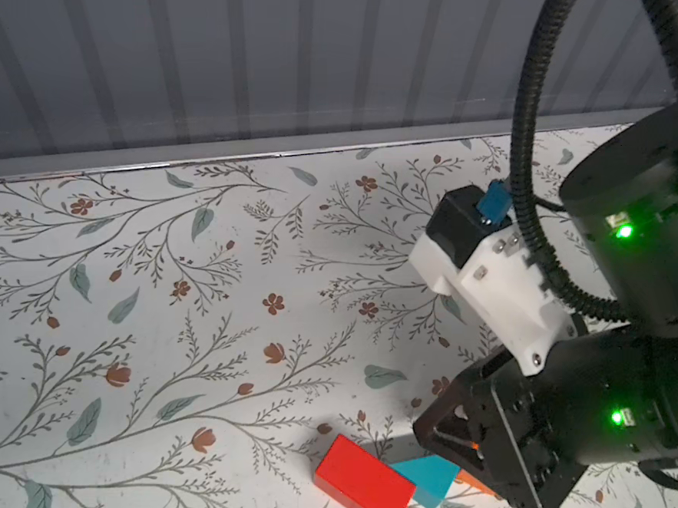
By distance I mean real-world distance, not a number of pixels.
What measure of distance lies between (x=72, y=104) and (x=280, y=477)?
1.116ft

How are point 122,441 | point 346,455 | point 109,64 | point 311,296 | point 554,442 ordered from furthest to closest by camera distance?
point 109,64
point 311,296
point 122,441
point 346,455
point 554,442

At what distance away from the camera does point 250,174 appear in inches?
18.74

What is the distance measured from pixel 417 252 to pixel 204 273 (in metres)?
0.202

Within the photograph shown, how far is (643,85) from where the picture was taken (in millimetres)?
602

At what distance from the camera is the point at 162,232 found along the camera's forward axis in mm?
432

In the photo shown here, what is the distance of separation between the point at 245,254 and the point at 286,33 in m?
0.179

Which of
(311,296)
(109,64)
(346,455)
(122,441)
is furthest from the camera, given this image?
(109,64)

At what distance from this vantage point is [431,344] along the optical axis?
1.302 ft

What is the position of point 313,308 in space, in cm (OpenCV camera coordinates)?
(-1.8, 4.2, 40.5)

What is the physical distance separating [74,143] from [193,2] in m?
0.172

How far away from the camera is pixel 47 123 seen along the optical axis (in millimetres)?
473

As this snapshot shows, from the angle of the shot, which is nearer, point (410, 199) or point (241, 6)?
point (241, 6)

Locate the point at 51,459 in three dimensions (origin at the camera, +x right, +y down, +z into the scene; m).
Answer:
(-0.178, 0.122, 0.327)

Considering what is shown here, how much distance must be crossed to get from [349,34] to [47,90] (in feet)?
0.825

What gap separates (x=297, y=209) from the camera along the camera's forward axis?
459 millimetres

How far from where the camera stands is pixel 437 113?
0.565 meters

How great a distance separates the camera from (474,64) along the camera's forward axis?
52.6 centimetres

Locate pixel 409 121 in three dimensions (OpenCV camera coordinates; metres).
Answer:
(0.078, -0.130, 0.564)

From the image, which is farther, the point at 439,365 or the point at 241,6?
the point at 241,6

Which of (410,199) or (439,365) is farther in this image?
(410,199)

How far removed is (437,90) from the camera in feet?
1.773

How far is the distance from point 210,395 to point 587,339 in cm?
24.8
